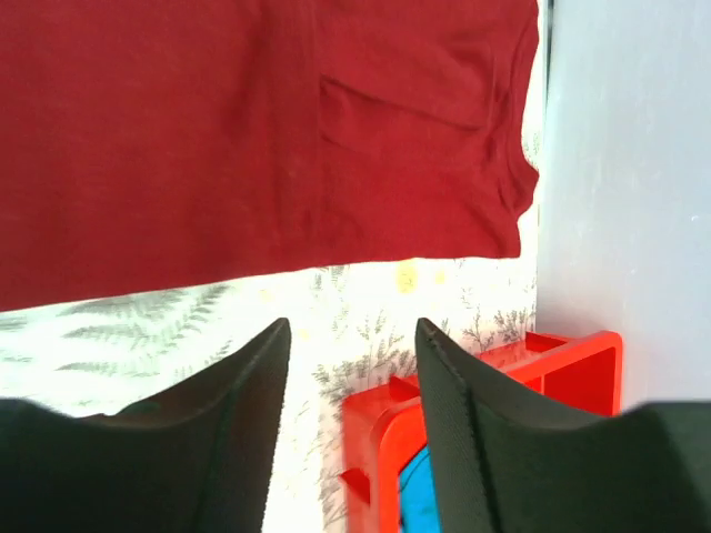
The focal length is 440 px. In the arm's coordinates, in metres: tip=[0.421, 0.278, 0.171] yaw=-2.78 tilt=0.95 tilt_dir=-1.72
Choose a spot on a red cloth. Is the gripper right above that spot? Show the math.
Red cloth: at (191, 143)
Spot straight below the gripper: (218, 284)
Offset right in the picture ≈ -0.018 m
Offset up in the picture ≈ 0.084 m
Picture right, in the arm's axes = (cos(yaw), sin(yaw)) = (cos(-2.78), sin(-2.78)) = (-0.935, -0.354)
Picture up, in the arm's axes = (-sin(yaw), cos(yaw)) = (0.354, -0.935)
Move = offset right × picture right + offset up × picture up = -0.018 × (-0.935, -0.354) + 0.084 × (0.354, -0.935) = (0.047, -0.072) m
Goal = tip + move = (0.421, 0.278) + (0.047, -0.072) = (0.468, 0.206) m
Length of the move = √(0.047² + (-0.072)²) = 0.086 m
Lined up (within 0.02 m)? 0.086 ≥ 0.02, so no
